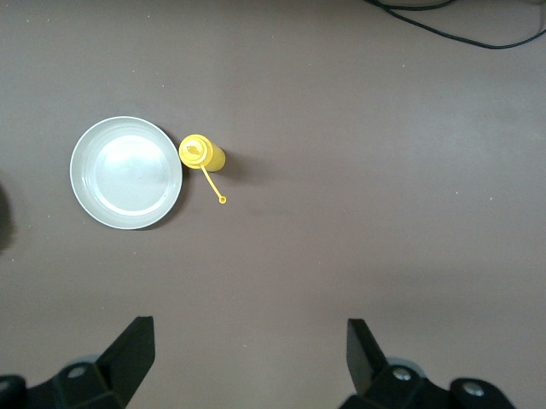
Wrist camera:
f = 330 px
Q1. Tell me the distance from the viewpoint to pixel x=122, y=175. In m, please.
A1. 0.597 m

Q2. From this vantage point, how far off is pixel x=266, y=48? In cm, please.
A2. 58.5 cm

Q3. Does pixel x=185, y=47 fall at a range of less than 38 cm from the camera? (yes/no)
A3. no

